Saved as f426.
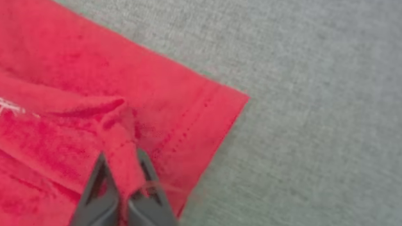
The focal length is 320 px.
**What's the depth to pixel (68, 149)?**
12.7 cm

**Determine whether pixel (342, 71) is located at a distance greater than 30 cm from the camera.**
no

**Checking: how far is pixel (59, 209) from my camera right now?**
12.4 cm

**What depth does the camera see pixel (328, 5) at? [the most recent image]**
16.4 cm

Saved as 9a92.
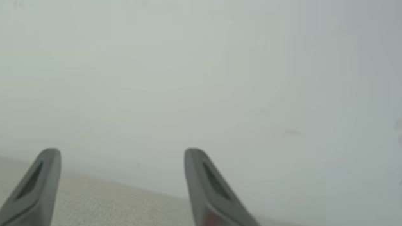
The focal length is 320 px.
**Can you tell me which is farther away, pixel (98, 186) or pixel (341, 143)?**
pixel (341, 143)

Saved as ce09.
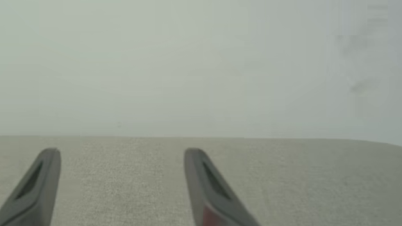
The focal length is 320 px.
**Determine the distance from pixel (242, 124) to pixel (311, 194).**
34.6 cm

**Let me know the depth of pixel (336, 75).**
67.8 cm

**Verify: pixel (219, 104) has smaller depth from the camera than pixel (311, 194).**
no

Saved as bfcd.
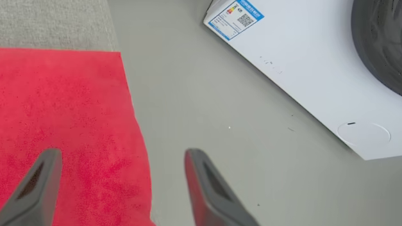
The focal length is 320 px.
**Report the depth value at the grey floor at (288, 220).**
72.9 cm

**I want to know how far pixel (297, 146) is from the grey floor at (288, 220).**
19.2 cm

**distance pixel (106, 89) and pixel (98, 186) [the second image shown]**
23.0 cm

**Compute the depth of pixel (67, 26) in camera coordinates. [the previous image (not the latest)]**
60.3 cm

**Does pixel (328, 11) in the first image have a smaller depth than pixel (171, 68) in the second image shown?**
yes

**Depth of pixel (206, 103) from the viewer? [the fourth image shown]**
72.3 cm

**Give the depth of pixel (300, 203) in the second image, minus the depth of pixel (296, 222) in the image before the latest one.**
32.2 cm

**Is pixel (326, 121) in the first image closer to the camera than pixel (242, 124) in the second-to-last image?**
yes

